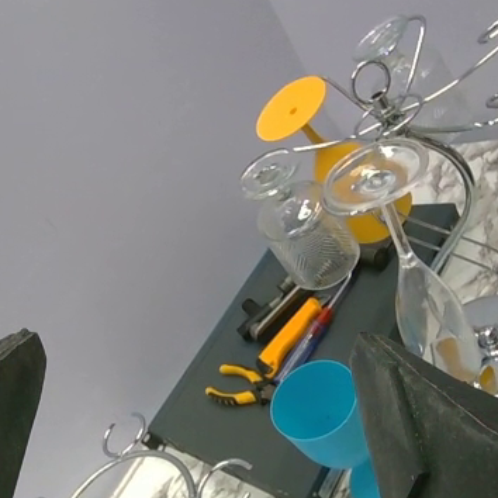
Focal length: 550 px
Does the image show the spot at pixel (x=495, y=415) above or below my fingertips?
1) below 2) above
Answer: 1
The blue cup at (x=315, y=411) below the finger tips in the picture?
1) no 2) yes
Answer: 2
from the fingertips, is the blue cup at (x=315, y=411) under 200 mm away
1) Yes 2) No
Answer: 2
